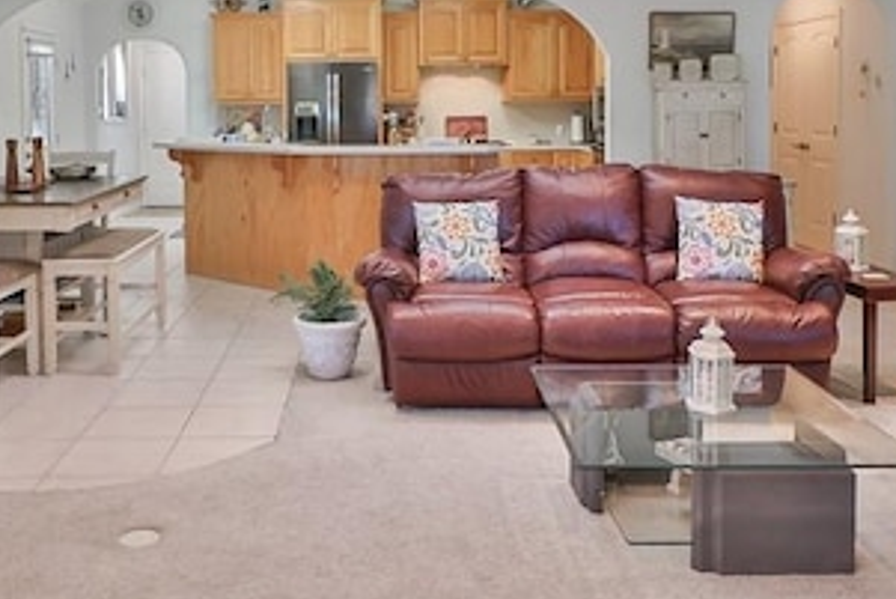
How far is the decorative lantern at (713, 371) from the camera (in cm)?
313.3
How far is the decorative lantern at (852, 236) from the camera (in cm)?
453.1
